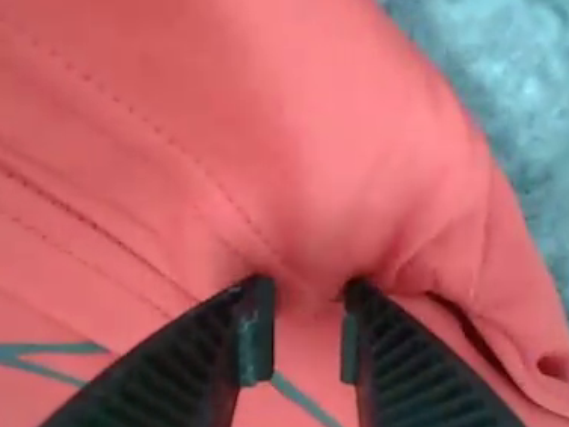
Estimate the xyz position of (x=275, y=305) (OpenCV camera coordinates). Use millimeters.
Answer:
(-2, 16, 124)

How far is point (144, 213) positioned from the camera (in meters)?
0.117

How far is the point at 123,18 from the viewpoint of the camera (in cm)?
9.8

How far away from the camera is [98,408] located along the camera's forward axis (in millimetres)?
93

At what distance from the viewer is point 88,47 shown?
0.333ft

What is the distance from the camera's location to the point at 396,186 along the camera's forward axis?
10.8 centimetres

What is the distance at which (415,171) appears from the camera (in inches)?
4.20

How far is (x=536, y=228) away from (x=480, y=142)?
2.3 centimetres

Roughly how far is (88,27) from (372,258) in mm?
58

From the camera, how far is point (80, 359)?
5.18 inches

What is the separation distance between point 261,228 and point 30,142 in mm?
40

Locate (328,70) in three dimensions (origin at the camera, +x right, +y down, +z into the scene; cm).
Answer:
(0.6, -2.1, 9.9)

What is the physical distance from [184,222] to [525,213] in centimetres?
5.9

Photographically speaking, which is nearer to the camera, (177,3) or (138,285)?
(177,3)

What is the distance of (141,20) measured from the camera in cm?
9.8

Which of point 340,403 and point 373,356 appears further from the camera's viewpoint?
point 340,403

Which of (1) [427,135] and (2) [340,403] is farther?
(2) [340,403]
